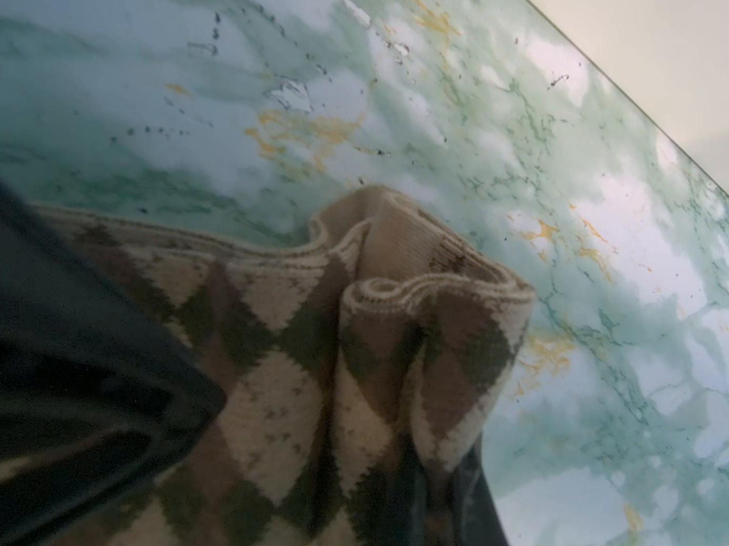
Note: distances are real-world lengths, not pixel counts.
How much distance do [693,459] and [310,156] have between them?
245mm

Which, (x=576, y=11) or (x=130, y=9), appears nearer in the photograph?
(x=130, y=9)

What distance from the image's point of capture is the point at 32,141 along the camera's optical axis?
9.7 cm

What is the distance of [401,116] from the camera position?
118 mm

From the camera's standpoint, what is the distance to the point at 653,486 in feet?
0.528

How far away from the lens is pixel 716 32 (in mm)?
101

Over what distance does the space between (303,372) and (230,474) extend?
0.088 feet

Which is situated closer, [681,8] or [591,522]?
[681,8]

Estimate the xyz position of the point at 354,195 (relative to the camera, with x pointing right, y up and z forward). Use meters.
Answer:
(-0.002, 0.024, 0.115)

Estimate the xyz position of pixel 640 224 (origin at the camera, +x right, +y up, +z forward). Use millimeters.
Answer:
(138, 22, 152)

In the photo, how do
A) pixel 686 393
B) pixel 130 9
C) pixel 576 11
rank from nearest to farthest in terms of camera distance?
1. pixel 130 9
2. pixel 576 11
3. pixel 686 393

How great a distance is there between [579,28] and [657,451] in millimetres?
197

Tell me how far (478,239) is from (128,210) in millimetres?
106

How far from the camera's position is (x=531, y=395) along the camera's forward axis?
138 mm

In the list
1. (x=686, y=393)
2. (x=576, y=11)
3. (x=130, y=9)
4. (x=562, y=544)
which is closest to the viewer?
(x=130, y=9)

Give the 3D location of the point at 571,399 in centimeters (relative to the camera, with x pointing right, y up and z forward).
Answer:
(9.2, -5.2, 14.4)

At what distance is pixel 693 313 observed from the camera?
0.166m

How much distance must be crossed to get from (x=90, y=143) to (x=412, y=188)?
8.7 cm

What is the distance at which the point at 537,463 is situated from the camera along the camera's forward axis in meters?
0.140

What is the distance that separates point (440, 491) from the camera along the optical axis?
0.243 feet

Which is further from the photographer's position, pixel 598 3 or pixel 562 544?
pixel 562 544

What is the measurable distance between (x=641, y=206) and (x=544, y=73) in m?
0.081

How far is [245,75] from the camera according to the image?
106 millimetres
